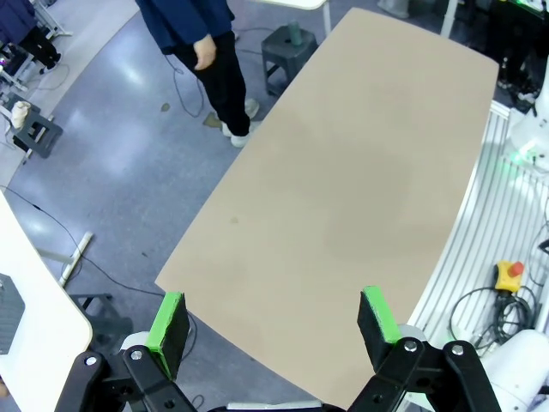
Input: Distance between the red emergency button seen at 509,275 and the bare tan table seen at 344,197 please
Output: 20.9 inches
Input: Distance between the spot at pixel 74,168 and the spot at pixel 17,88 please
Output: 105.1 inches
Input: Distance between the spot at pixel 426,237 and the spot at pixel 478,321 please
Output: 12.9 inches
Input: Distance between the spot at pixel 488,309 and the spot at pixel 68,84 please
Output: 153.9 inches
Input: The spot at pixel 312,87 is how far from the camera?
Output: 35.3 inches
